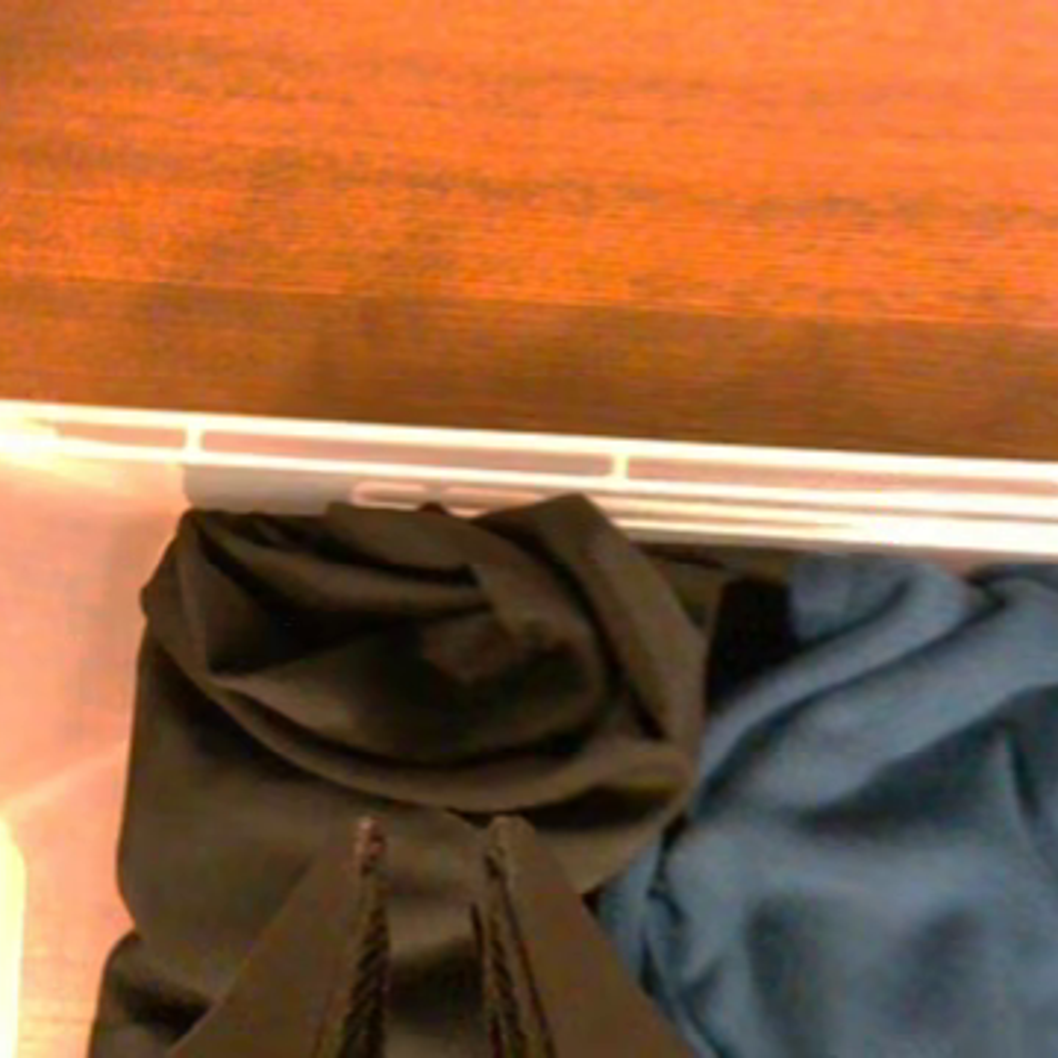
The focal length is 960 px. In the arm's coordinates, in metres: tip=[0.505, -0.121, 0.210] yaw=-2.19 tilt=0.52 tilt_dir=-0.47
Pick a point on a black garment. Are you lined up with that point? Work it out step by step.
Black garment: at (424, 671)
Spot straight below the gripper: (487, 714)
Error right in the picture ≈ -0.014 m
Error up in the picture ≈ 0.008 m
Picture right, in the arm's axes = (cos(yaw), sin(yaw)) = (cos(-2.19), sin(-2.19)) = (-0.580, -0.814)
Picture up, in the arm's axes = (-sin(yaw), cos(yaw)) = (0.814, -0.580)
Move = error right * picture right + error up * picture up = -0.014 * (-0.580, -0.814) + 0.008 * (0.814, -0.580) = (0.015, 0.007) m
Target = tip + move = (0.505, -0.121) + (0.015, 0.007) = (0.520, -0.114) m
Distance to move = sqrt(0.015^2 + 0.007^2) = 0.017 m
Lined up (within 0.02 m)? 0.017 < 0.02, so yes
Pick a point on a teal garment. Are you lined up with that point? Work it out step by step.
Teal garment: at (915, 891)
Spot straight below the gripper: (487, 714)
Error right in the picture ≈ 0.102 m
Error up in the picture ≈ -0.044 m
Picture right, in the arm's axes = (cos(yaw), sin(yaw)) = (cos(-2.19), sin(-2.19)) = (-0.580, -0.814)
Picture up, in the arm's axes = (-sin(yaw), cos(yaw)) = (0.814, -0.580)
Move = error right * picture right + error up * picture up = 0.102 * (-0.580, -0.814) + (-0.044) * (0.814, -0.580) = (-0.095, -0.058) m
Target = tip + move = (0.505, -0.121) + (-0.095, -0.058) = (0.410, -0.179) m
Distance to move = sqrt((-0.095)^2 + (-0.058)^2) = 0.111 m
Lined up (within 0.02 m)? 0.111 >= 0.02, so no
